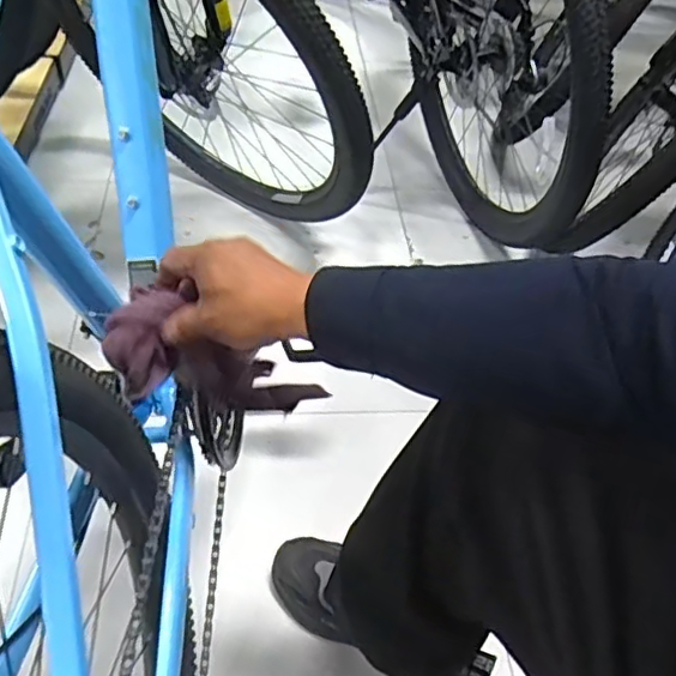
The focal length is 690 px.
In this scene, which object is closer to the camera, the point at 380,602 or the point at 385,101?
the point at 380,602

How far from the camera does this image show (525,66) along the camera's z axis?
1160 mm

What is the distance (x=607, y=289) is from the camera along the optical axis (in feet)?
1.289

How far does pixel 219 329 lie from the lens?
1.659 feet

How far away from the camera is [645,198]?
1031 mm

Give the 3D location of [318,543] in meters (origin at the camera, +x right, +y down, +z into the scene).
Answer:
(-0.025, 0.255, 0.858)

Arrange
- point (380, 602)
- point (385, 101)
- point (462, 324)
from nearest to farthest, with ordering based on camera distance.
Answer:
point (462, 324) < point (380, 602) < point (385, 101)

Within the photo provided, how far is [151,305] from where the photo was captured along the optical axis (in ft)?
1.785

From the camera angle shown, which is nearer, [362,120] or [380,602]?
[380,602]

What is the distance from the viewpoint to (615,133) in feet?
4.159

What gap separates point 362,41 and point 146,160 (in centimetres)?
142.7

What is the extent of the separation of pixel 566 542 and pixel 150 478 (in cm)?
34.4

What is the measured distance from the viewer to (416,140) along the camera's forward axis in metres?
1.487

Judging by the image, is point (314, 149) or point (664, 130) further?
point (664, 130)

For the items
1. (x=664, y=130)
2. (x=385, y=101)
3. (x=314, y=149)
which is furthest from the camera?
(x=385, y=101)

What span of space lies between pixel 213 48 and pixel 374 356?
0.803 meters

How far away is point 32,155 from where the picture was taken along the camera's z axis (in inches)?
58.91

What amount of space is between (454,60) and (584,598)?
3.070 feet

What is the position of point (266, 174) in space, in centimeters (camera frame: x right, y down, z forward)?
(-13.1, -30.1, 127.1)

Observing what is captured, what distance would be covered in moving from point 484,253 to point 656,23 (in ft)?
4.184

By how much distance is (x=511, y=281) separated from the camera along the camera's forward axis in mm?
444

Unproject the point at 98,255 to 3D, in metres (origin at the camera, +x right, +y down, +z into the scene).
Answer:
(-0.437, -0.150, 1.265)

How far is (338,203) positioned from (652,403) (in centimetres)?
86.4
